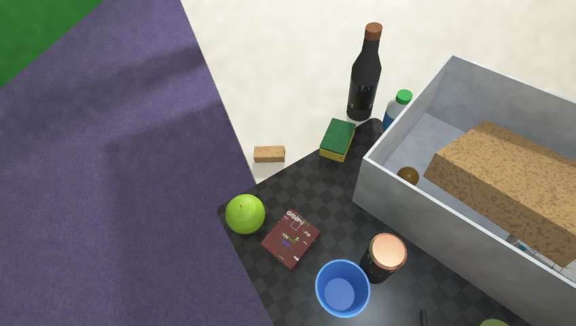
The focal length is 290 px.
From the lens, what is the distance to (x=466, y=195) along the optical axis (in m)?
0.459

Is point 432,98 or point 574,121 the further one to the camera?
point 432,98

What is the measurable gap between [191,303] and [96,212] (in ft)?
2.415

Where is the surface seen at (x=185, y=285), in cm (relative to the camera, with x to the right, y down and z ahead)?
(-45.7, 54.8, 130.7)

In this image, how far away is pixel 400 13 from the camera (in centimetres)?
90.7

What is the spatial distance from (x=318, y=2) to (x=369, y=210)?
745 millimetres

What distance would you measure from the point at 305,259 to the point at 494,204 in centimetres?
32.2

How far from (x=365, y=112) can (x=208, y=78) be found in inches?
61.17

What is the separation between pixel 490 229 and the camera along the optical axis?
1.802 ft

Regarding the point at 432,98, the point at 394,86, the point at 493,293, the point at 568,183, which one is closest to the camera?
the point at 568,183

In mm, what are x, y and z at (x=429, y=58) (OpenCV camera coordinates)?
(386, -286, 797)

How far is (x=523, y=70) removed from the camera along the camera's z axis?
74.4cm

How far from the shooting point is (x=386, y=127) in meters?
0.651

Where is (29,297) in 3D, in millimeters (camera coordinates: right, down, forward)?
(-1184, 618, 1341)

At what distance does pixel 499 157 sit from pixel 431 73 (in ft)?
1.207

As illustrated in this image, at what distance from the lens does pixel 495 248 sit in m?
0.394

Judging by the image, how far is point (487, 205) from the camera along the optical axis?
0.440m

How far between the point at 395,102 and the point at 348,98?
11.6 centimetres

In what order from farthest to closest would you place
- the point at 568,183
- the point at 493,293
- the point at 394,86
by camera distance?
the point at 394,86 > the point at 493,293 > the point at 568,183

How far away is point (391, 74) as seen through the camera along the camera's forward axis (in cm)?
77.9

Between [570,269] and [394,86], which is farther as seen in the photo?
[394,86]

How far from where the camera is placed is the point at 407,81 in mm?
761
